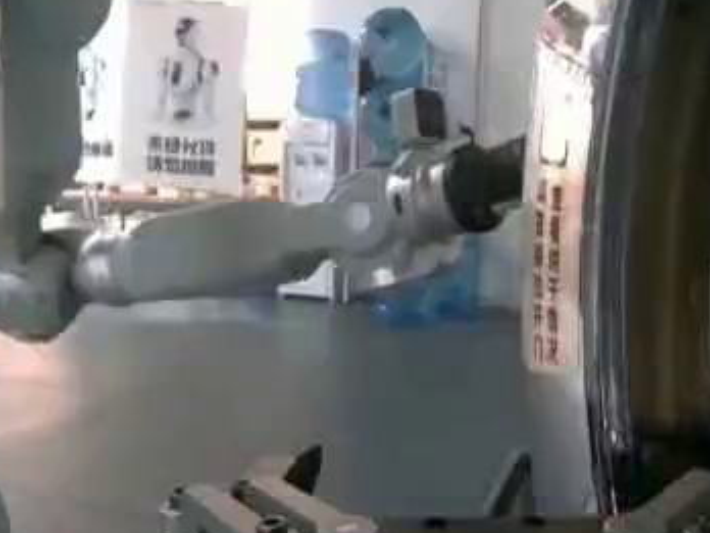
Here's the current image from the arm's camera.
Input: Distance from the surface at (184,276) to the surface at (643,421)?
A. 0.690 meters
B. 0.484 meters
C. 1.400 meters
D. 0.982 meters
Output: B
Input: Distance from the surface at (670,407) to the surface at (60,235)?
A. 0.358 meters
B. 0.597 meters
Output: B
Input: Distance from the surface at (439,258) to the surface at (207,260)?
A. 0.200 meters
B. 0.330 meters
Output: A
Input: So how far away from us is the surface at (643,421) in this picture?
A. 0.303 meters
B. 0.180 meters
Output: B
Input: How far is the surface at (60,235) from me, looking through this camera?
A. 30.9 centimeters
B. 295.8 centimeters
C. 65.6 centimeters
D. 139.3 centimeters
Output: C
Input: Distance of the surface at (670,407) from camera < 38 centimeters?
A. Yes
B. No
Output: A
